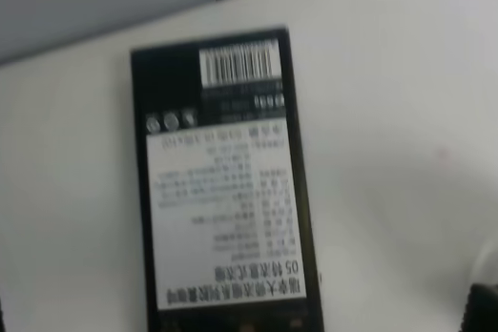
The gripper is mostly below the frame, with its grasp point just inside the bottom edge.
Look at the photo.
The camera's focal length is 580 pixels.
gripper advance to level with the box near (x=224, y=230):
9.4 centimetres
